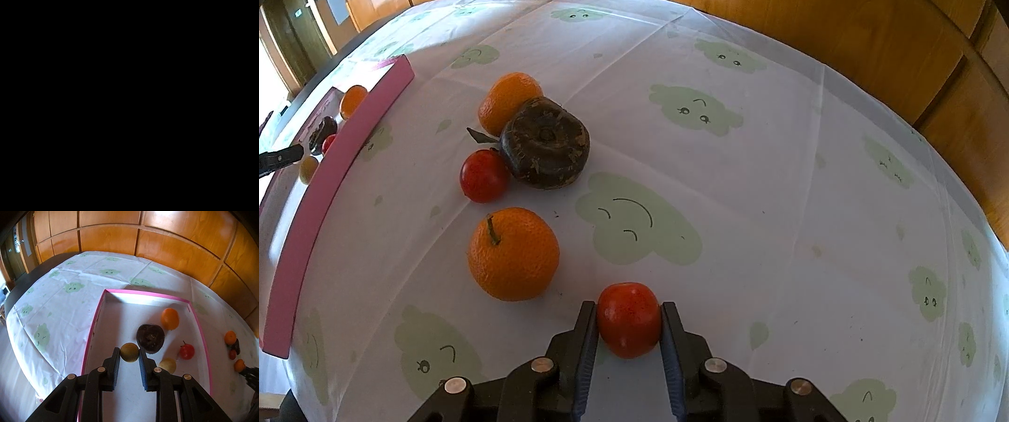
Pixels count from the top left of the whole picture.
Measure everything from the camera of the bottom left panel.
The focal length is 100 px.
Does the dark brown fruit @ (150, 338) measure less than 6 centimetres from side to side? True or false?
true
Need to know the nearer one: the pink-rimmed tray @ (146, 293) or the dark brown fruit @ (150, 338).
the dark brown fruit
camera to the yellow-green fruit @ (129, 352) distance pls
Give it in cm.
approx. 10.7 centimetres
